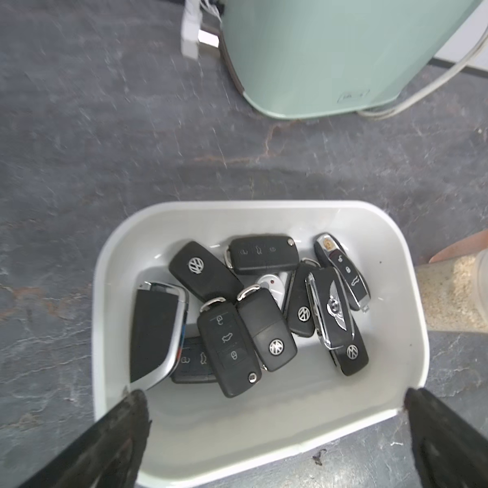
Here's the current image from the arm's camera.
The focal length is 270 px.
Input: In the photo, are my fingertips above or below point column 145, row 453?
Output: The fingertips appear above point column 145, row 453 in the photo.
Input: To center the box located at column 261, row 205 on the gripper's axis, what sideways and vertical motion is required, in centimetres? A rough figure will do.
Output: 1 centimeter left, then 2 centimeters up.
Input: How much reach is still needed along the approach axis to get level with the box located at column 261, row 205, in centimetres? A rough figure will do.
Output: 14 centimeters.
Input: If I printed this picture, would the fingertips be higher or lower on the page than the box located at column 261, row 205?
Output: The fingertips are lower in the picture.
